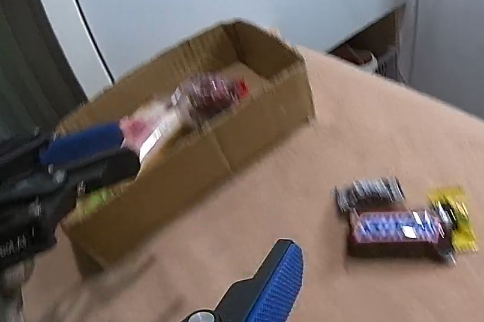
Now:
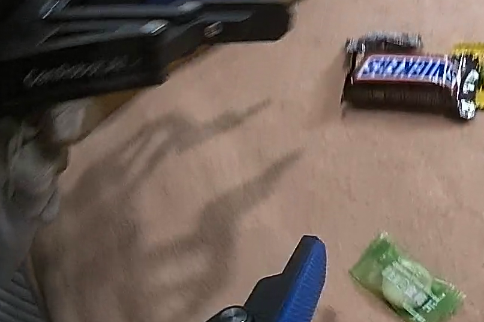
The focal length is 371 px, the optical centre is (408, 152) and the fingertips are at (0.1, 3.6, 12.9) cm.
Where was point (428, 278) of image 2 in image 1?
out of view
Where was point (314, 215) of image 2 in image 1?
out of view
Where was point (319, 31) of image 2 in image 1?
[307, 179]
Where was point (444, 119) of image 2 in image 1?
[429, 263]
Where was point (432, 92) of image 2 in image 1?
[419, 245]
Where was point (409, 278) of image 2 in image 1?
out of view
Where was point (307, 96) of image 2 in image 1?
[310, 249]
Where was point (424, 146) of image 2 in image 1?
[417, 288]
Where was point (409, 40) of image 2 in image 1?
[392, 192]
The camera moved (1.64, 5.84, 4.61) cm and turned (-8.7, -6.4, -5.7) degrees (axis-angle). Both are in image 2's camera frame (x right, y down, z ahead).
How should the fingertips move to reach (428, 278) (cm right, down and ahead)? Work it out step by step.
In image 1: out of view, so can't triangulate
Depth by eye ≈ 15.2 cm
Right of the camera ≈ 0.9 cm
Down from the camera ≈ 5.4 cm
Offset = (right, down, depth) - fingertips = (0.9, 5.4, 15.2) - (0.1, 3.6, 12.9) = (0.8, 1.8, 2.3) cm
Between the fingers? no
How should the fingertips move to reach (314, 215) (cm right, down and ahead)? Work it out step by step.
In image 1: out of view, so can't triangulate
Depth by eye ≈ 17.3 cm
Right of the camera ≈ -4.5 cm
Down from the camera ≈ 3.1 cm
Offset = (right, down, depth) - fingertips = (-4.5, 3.1, 17.3) - (0.1, 3.6, 12.9) = (-4.6, -0.5, 4.4) cm
Between the fingers? no
